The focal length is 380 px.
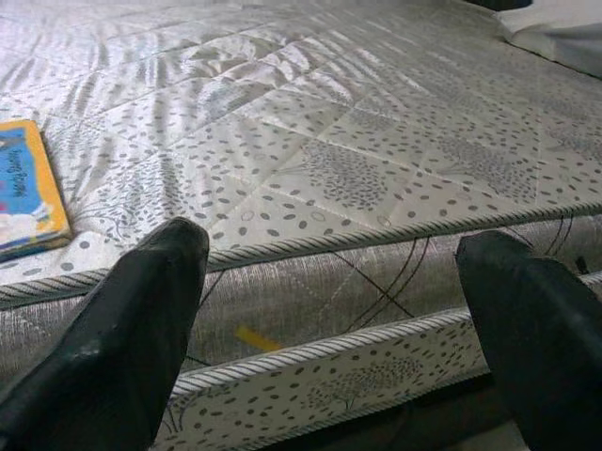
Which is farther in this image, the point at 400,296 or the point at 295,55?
the point at 295,55

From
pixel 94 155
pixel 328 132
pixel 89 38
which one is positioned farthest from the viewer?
pixel 89 38

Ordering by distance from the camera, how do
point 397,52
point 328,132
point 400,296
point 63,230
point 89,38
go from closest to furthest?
point 63,230, point 400,296, point 328,132, point 89,38, point 397,52

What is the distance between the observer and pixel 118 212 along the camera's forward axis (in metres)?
0.249

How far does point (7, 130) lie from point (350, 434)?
0.405 metres

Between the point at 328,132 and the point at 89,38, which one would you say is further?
the point at 89,38

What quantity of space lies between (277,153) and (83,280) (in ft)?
0.602

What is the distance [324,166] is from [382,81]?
0.260m

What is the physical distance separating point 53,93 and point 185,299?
15.80 inches

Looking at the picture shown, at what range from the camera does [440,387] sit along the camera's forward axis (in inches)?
14.93

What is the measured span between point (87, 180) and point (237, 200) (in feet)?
0.360

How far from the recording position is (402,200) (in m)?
0.294

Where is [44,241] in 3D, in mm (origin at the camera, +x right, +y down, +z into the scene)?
(-149, 11, 219)

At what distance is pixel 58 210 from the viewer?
0.787 ft

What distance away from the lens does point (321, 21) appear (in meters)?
0.792

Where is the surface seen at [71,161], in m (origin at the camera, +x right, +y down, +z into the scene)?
(-0.177, -0.047, 0.291)

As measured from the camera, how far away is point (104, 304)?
6.1 centimetres

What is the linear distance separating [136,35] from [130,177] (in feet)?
1.311

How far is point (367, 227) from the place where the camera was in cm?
26.4

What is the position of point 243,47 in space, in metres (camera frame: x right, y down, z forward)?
(-0.089, -0.265, 0.575)

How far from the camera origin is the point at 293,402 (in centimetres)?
28.4

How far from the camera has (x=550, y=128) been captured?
1.475 ft

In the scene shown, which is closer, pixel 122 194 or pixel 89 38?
pixel 122 194
